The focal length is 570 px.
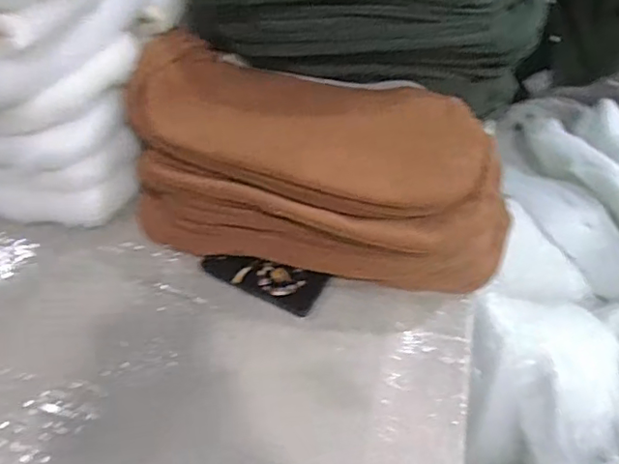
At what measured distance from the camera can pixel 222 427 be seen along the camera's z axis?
639mm

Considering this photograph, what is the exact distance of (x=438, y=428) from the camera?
0.633m

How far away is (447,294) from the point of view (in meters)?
0.733

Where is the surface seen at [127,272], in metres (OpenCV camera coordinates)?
(-0.244, 0.054, 0.765)

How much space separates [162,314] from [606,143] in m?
1.183

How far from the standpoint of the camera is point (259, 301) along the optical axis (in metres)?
0.728

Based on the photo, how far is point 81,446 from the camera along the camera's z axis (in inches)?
25.12

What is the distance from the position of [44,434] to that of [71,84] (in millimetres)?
412

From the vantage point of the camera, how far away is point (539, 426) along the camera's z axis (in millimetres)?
1003

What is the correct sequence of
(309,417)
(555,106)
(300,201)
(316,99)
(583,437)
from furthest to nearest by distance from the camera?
(555,106), (583,437), (316,99), (300,201), (309,417)

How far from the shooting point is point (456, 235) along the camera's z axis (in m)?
0.703

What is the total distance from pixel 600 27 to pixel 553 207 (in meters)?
0.507

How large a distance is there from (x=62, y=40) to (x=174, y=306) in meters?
0.347

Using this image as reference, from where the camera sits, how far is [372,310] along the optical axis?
0.716 meters

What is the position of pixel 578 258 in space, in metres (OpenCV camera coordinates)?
(0.608, 0.060, 1.289)

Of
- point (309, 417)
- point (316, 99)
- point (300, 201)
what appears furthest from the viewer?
point (316, 99)

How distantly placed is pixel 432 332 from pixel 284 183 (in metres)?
0.258

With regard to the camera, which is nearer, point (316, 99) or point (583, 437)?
point (316, 99)

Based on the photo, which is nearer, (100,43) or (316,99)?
(100,43)

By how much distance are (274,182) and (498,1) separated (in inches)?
16.28

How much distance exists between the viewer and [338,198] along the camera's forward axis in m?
0.695

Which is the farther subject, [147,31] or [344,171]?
[147,31]

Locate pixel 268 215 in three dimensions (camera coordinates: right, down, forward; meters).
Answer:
(-0.052, -0.021, 0.718)
